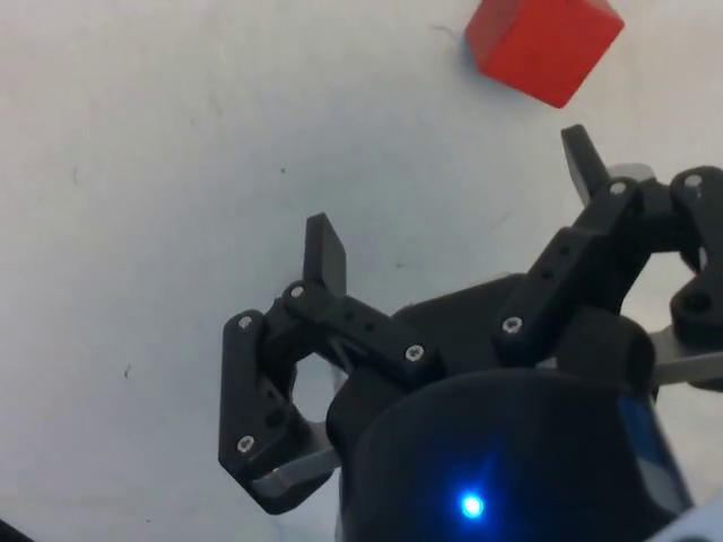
The direct distance between the surface at x=101, y=522 and the surface at x=382, y=147 works out to forty-seven centimetres.
Measured from the camera, the farther of the surface at x=114, y=329 and the surface at x=382, y=147 is the surface at x=114, y=329.
Looking at the surface at x=664, y=68 and the surface at x=101, y=522, what sits nearer the lens is the surface at x=664, y=68.
